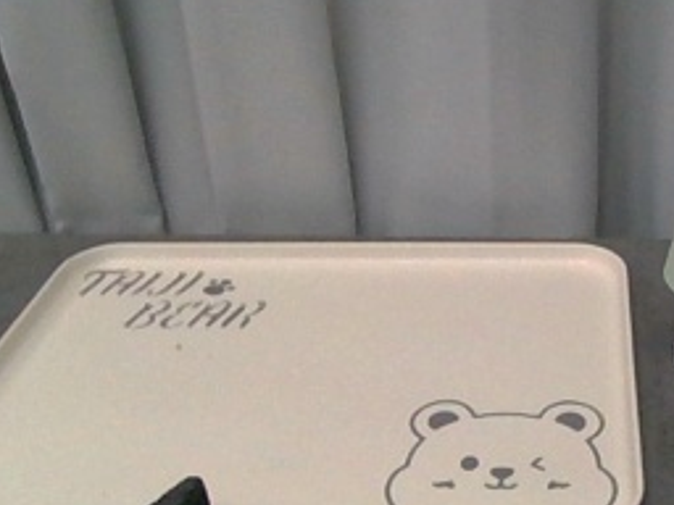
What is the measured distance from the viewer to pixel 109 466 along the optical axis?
58.6 cm

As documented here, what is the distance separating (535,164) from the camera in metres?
0.722

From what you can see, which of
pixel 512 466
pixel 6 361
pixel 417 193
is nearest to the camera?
pixel 512 466

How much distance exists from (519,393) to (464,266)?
6.07 inches

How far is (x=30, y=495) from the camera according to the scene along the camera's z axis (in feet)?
1.880

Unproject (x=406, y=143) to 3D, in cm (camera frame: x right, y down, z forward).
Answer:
(5.0, -7.6, 73.8)

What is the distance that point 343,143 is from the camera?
2.449ft

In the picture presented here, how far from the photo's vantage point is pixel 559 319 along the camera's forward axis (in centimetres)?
65.7

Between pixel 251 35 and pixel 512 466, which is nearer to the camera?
pixel 512 466

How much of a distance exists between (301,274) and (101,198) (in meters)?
0.165

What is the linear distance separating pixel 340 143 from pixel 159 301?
0.162m

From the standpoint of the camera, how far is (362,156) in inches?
29.83

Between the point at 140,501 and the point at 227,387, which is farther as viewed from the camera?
the point at 227,387

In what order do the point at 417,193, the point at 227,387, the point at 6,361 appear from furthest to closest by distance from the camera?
1. the point at 417,193
2. the point at 6,361
3. the point at 227,387

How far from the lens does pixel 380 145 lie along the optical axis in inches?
29.40

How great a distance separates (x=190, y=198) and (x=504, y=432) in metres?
0.339

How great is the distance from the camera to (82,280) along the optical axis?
0.770 m

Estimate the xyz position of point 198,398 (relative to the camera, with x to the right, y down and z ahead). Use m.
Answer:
(-0.077, 0.085, 0.629)

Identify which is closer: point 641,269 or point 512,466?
point 512,466

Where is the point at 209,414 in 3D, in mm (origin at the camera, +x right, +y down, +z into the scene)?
(-70, 92, 615)

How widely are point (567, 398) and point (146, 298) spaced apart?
0.302 meters

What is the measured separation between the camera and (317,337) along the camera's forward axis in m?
0.670

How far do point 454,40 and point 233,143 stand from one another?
0.554 feet
